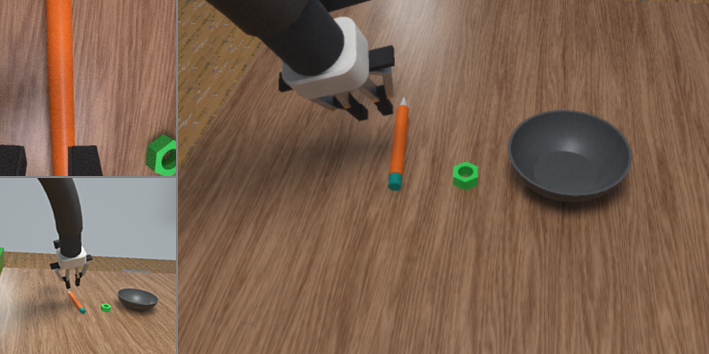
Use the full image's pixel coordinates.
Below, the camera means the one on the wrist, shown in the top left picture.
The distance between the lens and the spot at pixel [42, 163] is 17.4 cm.
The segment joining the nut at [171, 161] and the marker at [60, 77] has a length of 10.8 cm.
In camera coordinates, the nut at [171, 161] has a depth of 19.9 cm.
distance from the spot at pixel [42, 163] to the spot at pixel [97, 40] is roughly 8.6 cm
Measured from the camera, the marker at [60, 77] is 15.3 cm away.
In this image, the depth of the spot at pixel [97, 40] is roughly 17.1 cm.
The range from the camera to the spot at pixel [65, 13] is 14.8 cm.
